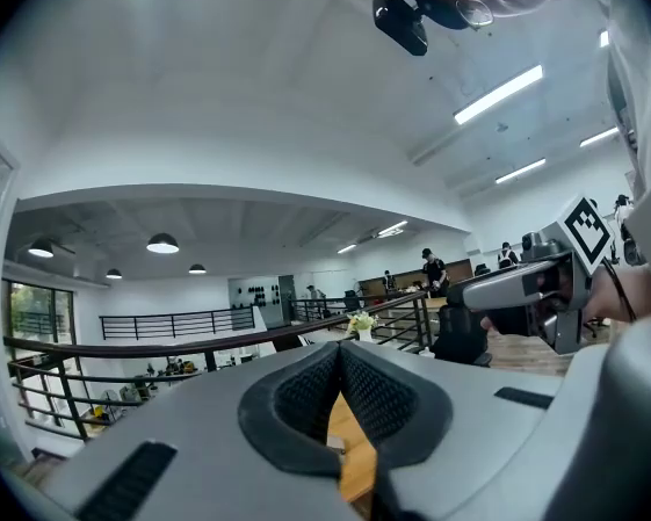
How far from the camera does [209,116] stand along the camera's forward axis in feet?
4.367

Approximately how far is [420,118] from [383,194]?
1.662 metres

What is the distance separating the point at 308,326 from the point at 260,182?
1.337 meters

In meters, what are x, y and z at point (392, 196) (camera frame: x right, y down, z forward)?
(1.017, -0.974, 2.461)

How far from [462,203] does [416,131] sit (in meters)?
3.381

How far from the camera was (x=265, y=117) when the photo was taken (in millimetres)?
1668

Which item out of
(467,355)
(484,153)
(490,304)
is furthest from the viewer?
(484,153)

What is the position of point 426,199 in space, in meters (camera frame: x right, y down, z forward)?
(2.031, -1.249, 3.117)

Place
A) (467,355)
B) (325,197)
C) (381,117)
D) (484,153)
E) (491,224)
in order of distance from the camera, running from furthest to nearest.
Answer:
(491,224) → (484,153) → (381,117) → (325,197) → (467,355)

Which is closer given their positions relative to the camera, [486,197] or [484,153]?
[484,153]

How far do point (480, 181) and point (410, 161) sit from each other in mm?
2704

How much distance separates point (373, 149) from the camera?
2566 mm

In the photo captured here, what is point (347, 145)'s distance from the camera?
7.382 feet

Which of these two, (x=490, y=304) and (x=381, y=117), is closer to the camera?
(x=490, y=304)

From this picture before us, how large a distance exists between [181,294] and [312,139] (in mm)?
6725

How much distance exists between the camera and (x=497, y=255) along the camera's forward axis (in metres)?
3.936

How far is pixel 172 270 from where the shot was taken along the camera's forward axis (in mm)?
5088

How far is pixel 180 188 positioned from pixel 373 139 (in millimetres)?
2955

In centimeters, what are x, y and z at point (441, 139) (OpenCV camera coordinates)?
(217.6, -230.0, 253.3)

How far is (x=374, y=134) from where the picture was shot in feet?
8.743

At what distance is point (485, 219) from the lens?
13.535ft

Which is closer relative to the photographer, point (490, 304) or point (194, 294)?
point (490, 304)

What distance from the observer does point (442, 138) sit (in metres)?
2.508
